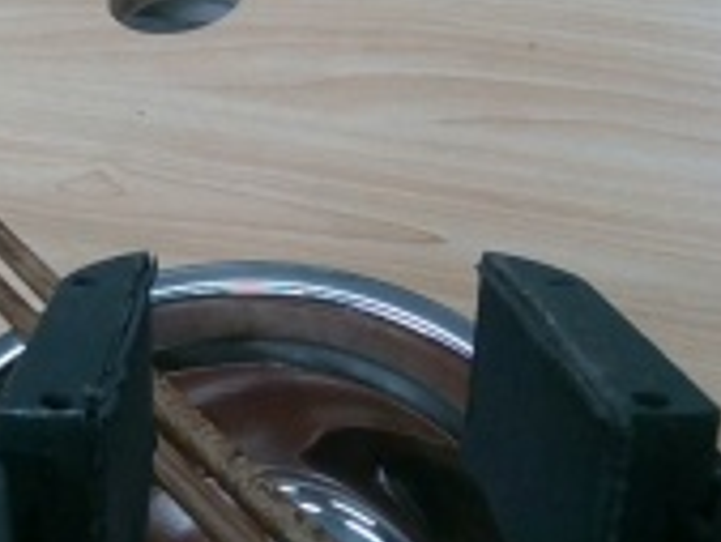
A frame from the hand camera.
Give the depth of the spot at pixel (381, 258) relative to the camera.
A: 25 cm
B: 82 cm
C: 148 cm
D: 45 cm
A: 25 cm
If I'm looking through this camera, how far away is the spot at pixel (317, 121)?
A: 28 cm
B: 49 cm
A: 28 cm
Tell me the distance from the viewpoint to the spot at pixel (61, 189).
A: 27 cm
B: 42 cm
A: 27 cm
How far away does the spot at pixel (676, 96) sit from the point where this was shot?
A: 45 cm
B: 29 cm
B: 29 cm
Estimate the distance between the camera and the spot at pixel (552, 74).
A: 7 cm
B: 14 cm
C: 62 cm
D: 30 cm
D: 30 cm
How far is the spot at pixel (676, 96) located from the spot at pixel (249, 497)?
A: 103 cm
B: 10 cm
C: 47 cm
D: 21 cm
D: 21 cm
